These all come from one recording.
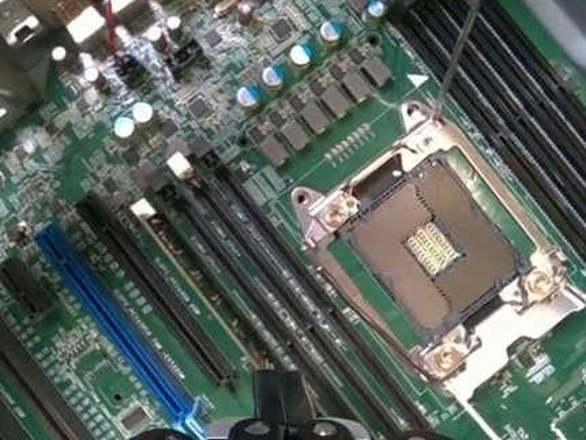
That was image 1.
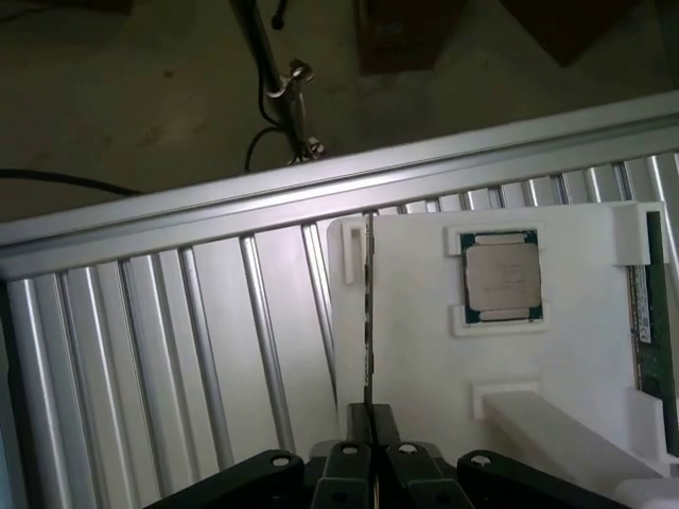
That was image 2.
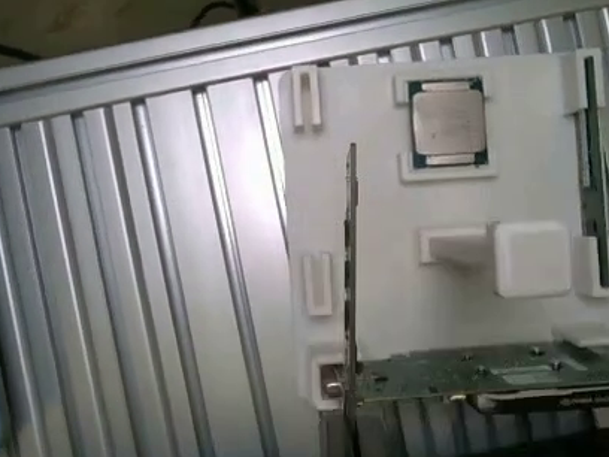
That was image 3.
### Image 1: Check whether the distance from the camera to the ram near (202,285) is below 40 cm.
yes

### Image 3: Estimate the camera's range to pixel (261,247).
It's about 37.1 cm away.

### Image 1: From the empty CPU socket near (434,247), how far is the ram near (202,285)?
~9.4 cm

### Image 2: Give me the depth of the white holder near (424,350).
Roughly 25.2 cm from the viewpoint.

